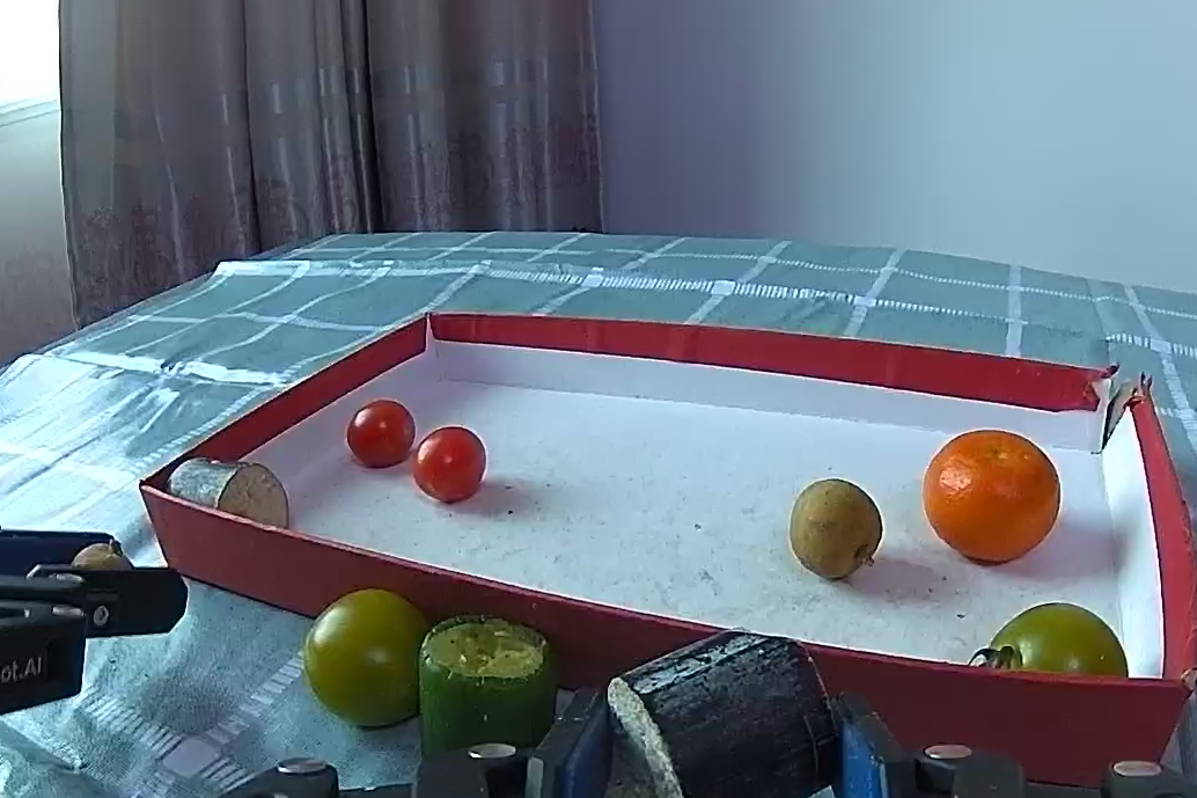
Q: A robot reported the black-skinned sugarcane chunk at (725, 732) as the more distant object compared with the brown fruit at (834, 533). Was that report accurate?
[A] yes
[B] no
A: [B]
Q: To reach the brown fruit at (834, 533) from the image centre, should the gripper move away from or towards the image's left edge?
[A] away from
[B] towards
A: [A]
